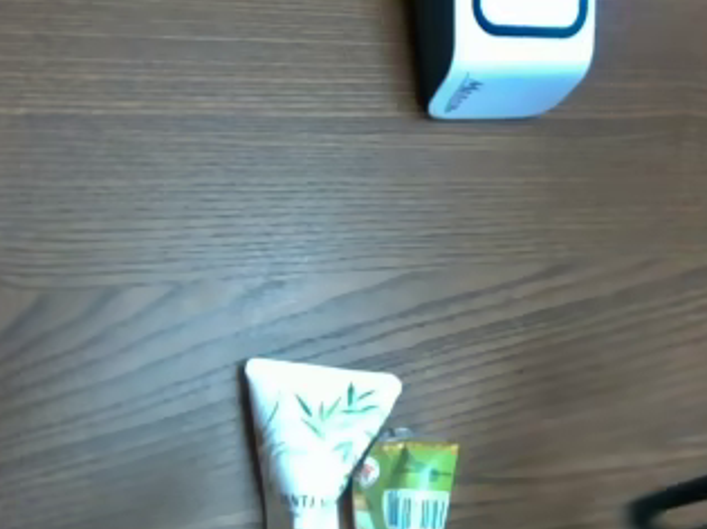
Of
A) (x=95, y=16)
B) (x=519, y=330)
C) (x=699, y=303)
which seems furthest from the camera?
(x=699, y=303)

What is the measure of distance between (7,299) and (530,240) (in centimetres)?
29.0

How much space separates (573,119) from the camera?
1.556 ft

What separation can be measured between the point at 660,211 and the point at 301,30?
0.857 feet

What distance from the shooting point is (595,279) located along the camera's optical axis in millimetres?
457

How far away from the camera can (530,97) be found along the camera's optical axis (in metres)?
0.428

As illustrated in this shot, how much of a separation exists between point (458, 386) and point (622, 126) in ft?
0.703

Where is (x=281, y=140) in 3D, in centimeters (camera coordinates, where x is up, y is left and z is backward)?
(6.7, 3.9, -40.7)

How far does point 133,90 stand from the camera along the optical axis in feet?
1.269

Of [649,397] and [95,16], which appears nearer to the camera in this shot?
[95,16]

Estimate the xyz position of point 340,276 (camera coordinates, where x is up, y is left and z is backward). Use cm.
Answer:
(-0.7, 0.7, -40.2)

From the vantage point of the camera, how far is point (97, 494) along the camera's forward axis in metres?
0.342

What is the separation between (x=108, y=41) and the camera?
0.388m

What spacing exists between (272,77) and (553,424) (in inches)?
10.16

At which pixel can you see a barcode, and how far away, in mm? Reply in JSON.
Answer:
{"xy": [420, 512], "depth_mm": 322}

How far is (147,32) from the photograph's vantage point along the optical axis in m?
0.395

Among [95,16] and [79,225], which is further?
[95,16]

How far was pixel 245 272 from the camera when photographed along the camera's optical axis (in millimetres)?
386
